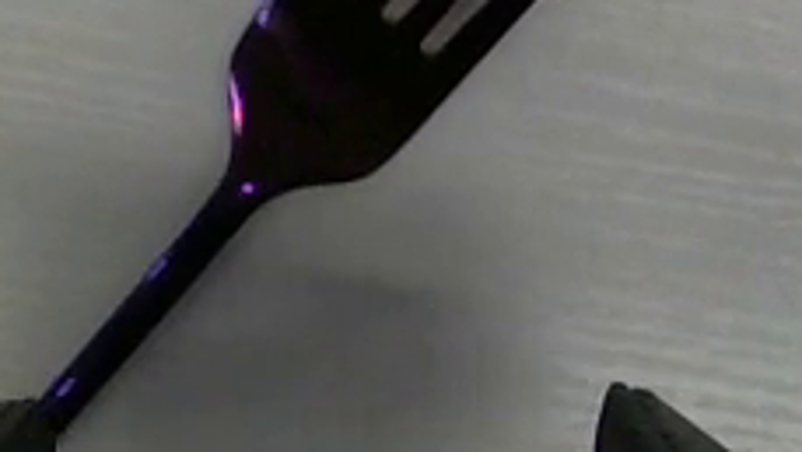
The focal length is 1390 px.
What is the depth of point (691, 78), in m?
0.17
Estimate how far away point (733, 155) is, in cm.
17.4
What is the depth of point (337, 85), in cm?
16.6
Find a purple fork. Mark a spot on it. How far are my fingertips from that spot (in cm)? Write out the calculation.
Where the fingertips would meet: at (322, 427), depth ≈ 14.9 cm
Purple fork: at (337, 78), depth ≈ 16.6 cm
Ahead = object depth - fingertip depth = 16.6 - 14.9 = 1.7 cm
Right of the fingertips ≈ 0.1 cm
Down from the fingertips ≈ -3.9 cm
Total distance = √(ahead² + right² + down²) = √(1.7² + 0.1² + (-3.9)²) = 4.3 cm
